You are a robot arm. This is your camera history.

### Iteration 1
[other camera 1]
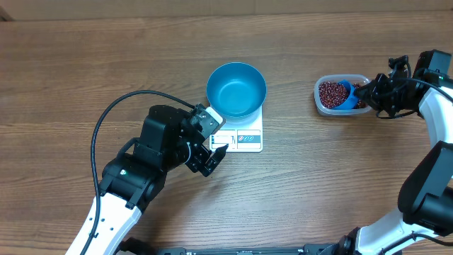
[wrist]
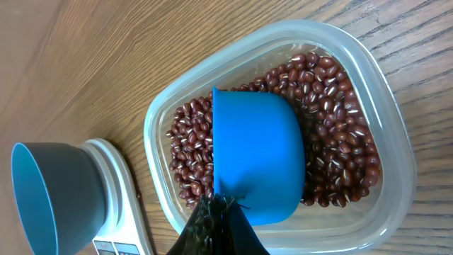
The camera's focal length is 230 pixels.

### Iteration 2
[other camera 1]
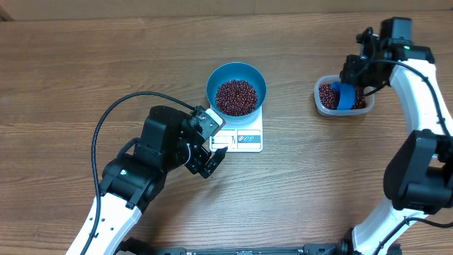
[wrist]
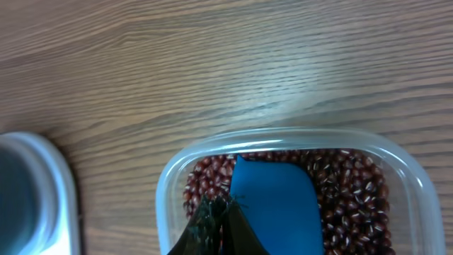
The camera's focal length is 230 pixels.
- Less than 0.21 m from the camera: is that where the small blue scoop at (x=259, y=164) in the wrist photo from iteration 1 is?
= Yep.
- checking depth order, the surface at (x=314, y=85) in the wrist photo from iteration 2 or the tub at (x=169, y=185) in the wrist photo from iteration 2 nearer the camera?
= tub at (x=169, y=185) in the wrist photo from iteration 2
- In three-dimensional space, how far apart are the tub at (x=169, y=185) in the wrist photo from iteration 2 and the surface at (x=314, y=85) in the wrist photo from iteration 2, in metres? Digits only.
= 0.138
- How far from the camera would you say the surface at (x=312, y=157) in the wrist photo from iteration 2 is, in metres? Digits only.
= 0.157
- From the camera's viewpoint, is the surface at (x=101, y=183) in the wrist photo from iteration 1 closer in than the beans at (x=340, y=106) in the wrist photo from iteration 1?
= Nope.
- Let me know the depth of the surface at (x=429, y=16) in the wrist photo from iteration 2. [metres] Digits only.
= 0.165
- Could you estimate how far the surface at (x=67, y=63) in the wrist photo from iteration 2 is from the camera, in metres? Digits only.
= 0.265
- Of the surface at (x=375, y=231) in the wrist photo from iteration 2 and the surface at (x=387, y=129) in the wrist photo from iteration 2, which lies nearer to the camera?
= surface at (x=375, y=231) in the wrist photo from iteration 2
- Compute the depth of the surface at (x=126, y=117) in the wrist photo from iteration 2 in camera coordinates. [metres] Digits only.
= 0.244
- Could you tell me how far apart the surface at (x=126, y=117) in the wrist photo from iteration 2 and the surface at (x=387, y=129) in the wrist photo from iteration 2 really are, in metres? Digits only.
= 0.240
